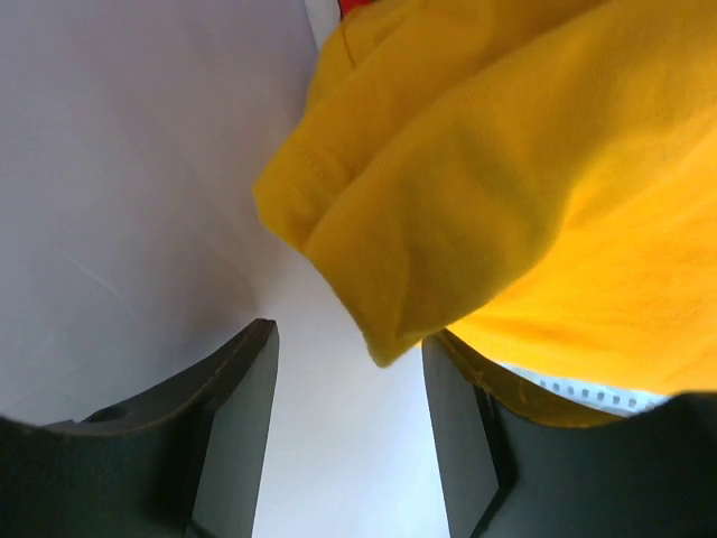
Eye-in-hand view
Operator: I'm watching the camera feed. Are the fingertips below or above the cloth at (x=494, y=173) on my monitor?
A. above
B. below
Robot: B
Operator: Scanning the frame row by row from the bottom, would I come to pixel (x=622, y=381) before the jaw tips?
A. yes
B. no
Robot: A
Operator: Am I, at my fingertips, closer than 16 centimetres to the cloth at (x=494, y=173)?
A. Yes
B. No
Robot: A
